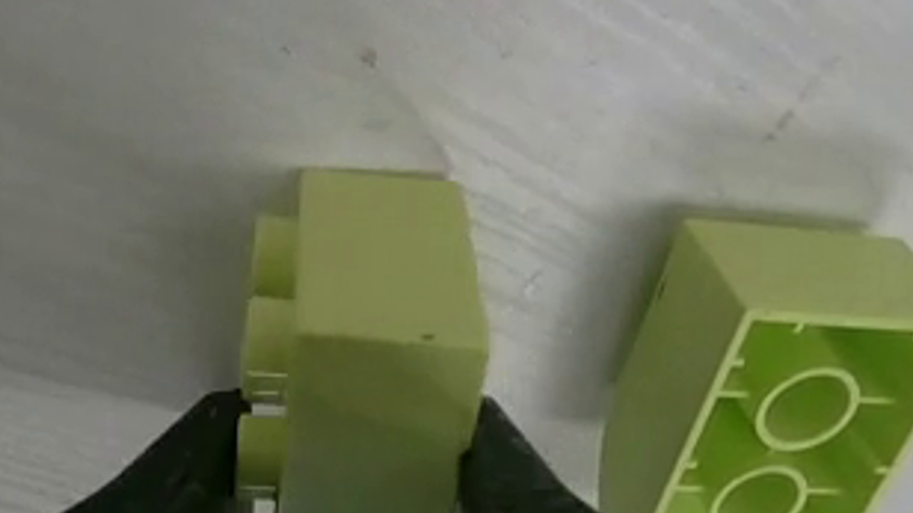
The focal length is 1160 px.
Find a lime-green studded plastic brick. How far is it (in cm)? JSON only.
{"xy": [792, 351], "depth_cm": 13.9}
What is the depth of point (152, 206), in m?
0.135
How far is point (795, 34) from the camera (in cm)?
13.5
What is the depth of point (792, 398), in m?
0.144
